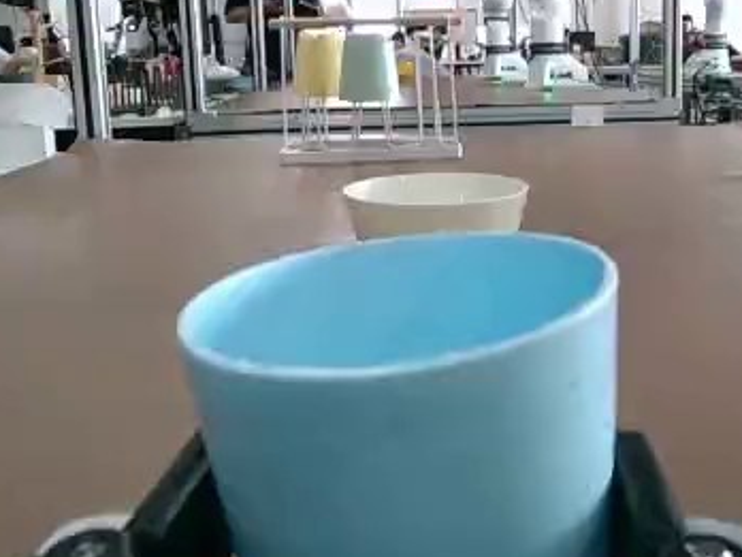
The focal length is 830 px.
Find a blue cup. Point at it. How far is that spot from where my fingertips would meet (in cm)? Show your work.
Where the fingertips would meet: at (426, 457), depth: about 15.6 cm
Blue cup: at (404, 395), depth: about 10.1 cm
Ahead = object depth - fingertip depth = 10.1 - 15.6 = -5.5 cm
Right of the fingertips: about 0.0 cm
Down from the fingertips: about -2.5 cm
Distance = sqrt(ahead^2 + right^2 + down^2) = sqrt((-5.5)^2 + 0.0^2 + (-2.5)^2) = 6.0 cm
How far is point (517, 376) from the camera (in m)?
0.106
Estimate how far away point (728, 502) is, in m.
0.246
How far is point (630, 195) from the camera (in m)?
0.748
